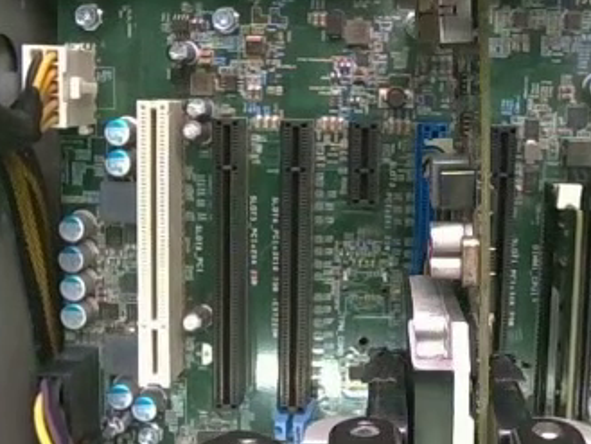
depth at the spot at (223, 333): 0.231 meters.
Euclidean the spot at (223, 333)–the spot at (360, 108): 0.082 meters.
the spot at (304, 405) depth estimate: 0.230 meters.
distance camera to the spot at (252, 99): 0.219 meters.
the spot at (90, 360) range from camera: 0.234 meters.
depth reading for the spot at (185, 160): 0.225 meters.
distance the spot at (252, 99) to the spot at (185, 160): 0.028 meters.
